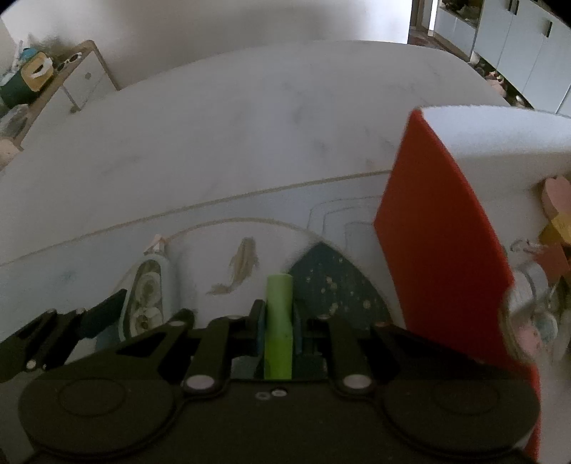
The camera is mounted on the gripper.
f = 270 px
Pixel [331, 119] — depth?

It's about 23.0cm away.

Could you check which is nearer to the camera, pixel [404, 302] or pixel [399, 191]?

The nearer one is pixel [399, 191].

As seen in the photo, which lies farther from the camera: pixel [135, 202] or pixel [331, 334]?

Pixel [135, 202] is deeper.

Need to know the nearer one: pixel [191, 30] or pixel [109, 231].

Looks like pixel [109, 231].

